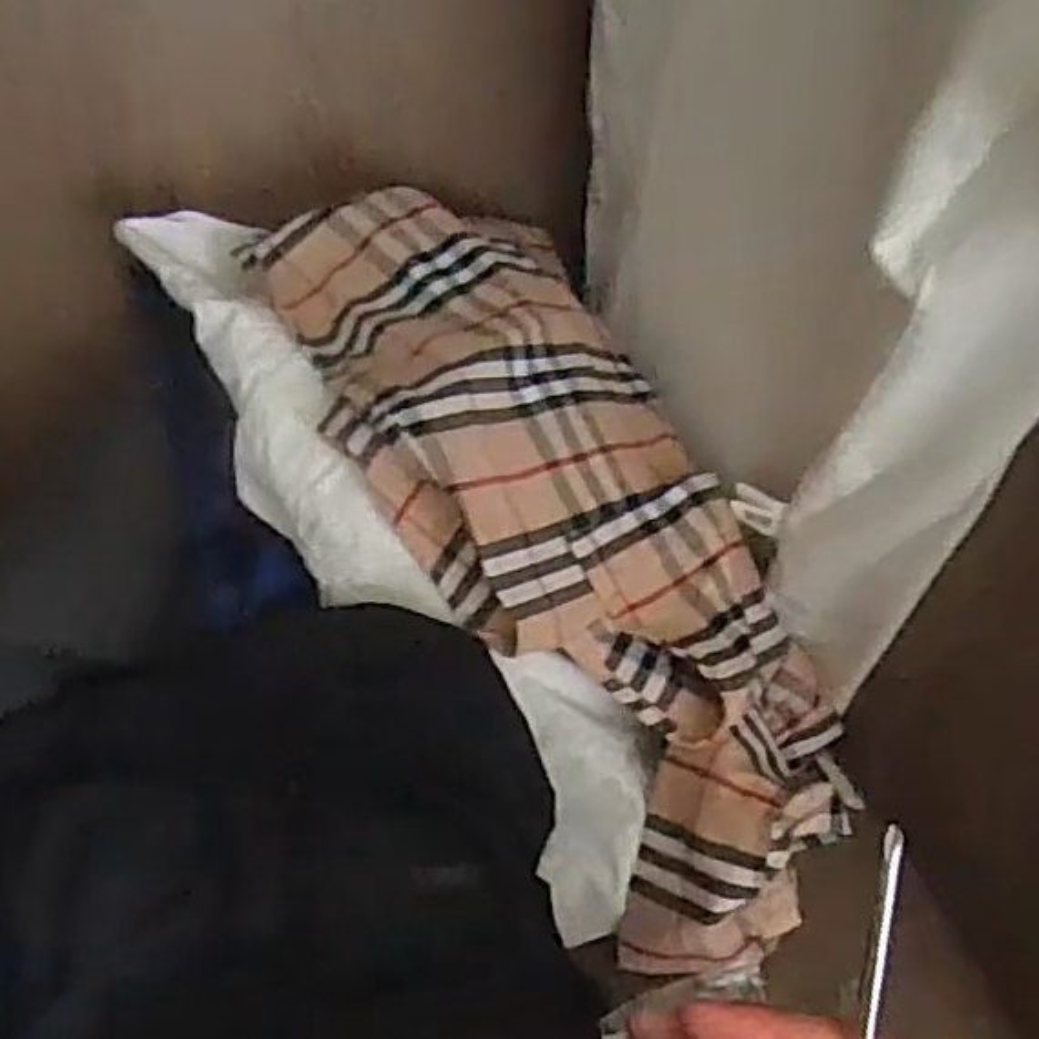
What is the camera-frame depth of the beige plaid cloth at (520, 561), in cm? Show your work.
Opposite edges: (371, 190), (791, 931)
Real size parallel to the image plane ~ 40.8 cm
Size in the image = sqrt((791 - 371)**2 + (931 - 190)**2) = 852 px
Focal length ~ 1060 px
Distance from the camera = focal length * real size / size in the image = 1060 * 40.8 / 852 = 50.8 cm
